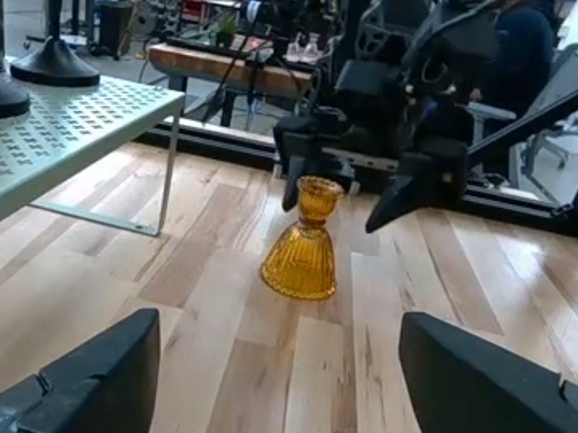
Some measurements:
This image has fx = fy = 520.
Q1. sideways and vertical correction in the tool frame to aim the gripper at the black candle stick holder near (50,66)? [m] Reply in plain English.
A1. To center the black candle stick holder near (50,66) on the tool axis, the gripper moves 0.16 metres to the left and 0.06 metres up.

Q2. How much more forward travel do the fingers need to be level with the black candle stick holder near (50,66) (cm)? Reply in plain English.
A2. Ignoring sideways offset, the black candle stick holder near (50,66) is ahead of the fingertips along the gripper's axis by 35 centimetres.

